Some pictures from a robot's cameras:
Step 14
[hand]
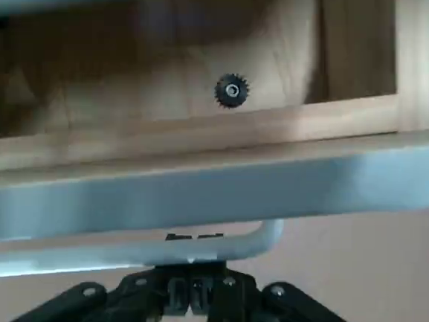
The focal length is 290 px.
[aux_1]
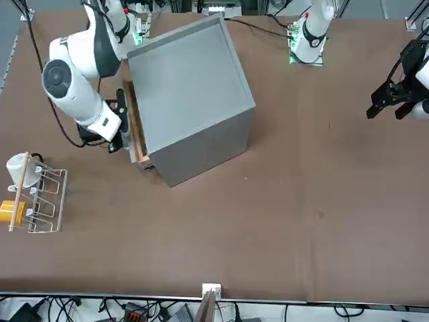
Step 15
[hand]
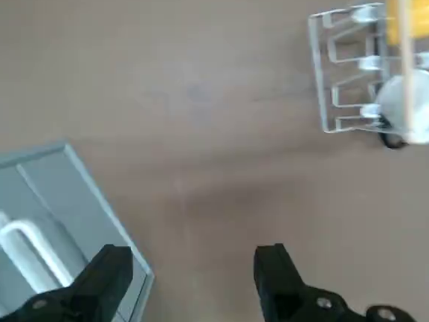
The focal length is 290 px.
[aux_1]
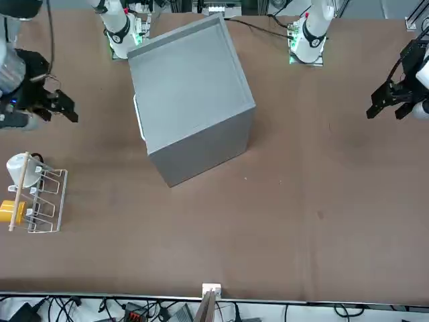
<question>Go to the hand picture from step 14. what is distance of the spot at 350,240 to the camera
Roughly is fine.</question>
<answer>Around 38 cm.</answer>
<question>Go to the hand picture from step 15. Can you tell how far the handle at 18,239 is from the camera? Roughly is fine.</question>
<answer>Its depth is about 35 cm.</answer>
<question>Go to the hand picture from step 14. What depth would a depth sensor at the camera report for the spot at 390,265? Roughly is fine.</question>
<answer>Its depth is about 38 cm.</answer>
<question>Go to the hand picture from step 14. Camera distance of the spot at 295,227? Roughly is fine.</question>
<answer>39 cm.</answer>
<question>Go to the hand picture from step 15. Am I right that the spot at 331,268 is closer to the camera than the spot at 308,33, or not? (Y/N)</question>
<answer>N</answer>
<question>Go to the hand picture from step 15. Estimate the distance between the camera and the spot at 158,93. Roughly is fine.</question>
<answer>The camera is 57 cm from the spot at 158,93.</answer>
